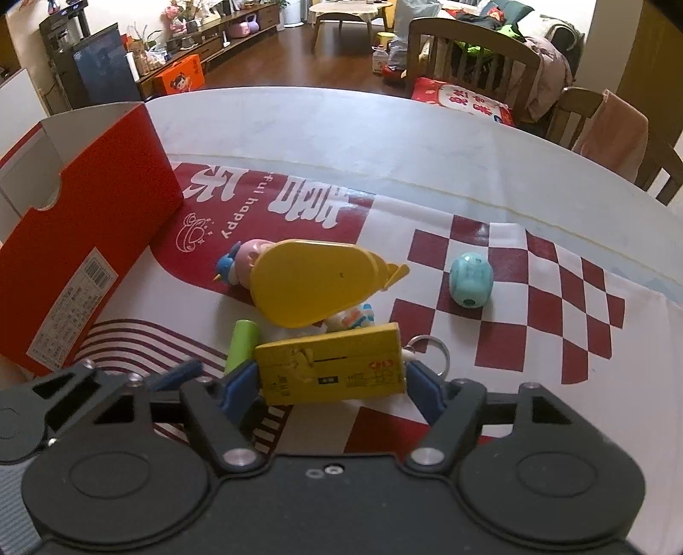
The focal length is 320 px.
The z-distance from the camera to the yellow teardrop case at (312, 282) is 0.173 m.
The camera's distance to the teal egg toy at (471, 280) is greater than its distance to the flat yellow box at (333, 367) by 0.045 m.
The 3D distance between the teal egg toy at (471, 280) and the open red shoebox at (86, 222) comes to 0.264 m.
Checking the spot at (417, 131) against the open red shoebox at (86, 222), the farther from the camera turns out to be the spot at (417, 131).
